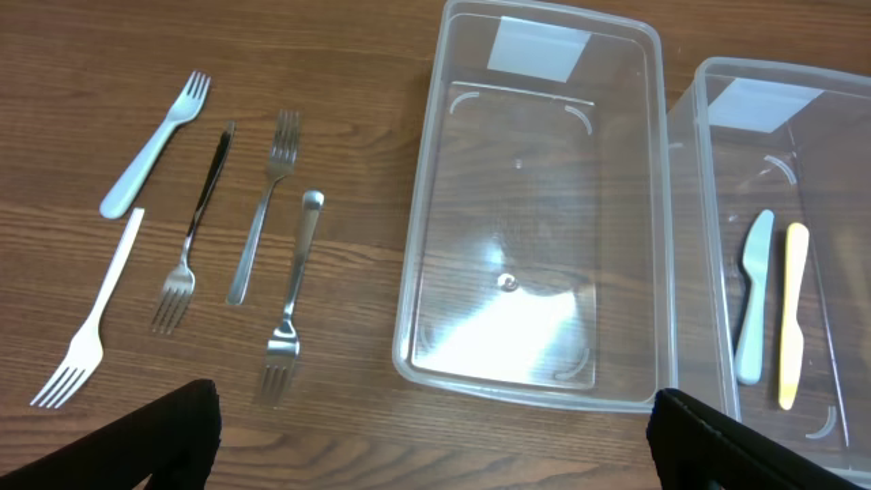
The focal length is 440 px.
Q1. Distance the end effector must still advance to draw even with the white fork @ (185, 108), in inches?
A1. 14.3 in

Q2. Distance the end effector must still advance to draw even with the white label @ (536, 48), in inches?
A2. 14.7 in

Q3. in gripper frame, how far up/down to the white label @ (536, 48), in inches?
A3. Up 2.3 in

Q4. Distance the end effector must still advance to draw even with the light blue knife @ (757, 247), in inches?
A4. 11.9 in

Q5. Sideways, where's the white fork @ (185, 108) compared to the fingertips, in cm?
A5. Left 24.0 cm

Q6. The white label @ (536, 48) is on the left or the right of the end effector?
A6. Right

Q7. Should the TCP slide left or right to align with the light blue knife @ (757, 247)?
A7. Right

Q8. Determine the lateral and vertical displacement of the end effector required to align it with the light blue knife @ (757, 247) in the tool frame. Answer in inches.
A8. Right 11.9 in, then down 4.3 in

